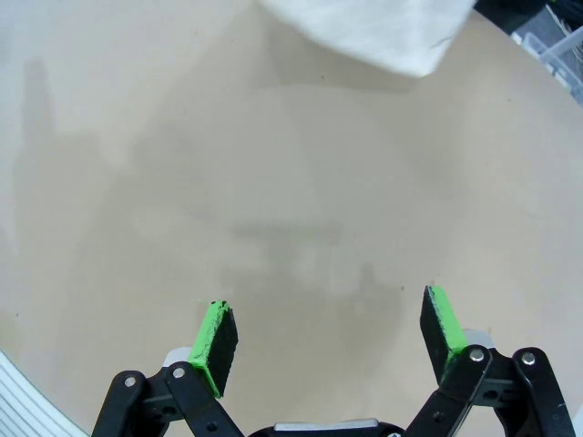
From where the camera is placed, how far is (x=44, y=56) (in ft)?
0.821

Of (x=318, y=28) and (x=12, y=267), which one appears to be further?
(x=318, y=28)

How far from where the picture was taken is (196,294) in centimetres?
23.6

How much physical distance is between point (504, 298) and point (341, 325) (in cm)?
16.4

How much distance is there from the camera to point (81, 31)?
0.259 meters

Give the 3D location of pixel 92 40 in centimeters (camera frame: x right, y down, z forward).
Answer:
(-21.1, -19.0, 25.9)

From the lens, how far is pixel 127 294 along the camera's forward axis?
0.754 feet

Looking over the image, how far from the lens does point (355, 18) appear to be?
0.294 m

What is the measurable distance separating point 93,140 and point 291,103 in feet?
0.581

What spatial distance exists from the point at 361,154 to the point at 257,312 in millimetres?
152

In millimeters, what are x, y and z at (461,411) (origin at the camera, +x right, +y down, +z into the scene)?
(41, 46, 66)

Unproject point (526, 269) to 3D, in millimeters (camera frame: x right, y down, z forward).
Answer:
(230, 45, 273)

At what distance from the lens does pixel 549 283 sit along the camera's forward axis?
0.275 meters

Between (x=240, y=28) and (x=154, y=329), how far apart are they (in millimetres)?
277

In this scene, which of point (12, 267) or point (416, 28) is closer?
point (12, 267)

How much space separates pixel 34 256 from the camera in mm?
223

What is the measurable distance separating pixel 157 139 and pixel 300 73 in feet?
0.449

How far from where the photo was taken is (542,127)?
0.304 meters

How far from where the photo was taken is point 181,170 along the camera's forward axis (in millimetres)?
250

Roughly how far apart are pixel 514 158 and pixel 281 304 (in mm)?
276

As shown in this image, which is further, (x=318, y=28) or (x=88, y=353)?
(x=318, y=28)
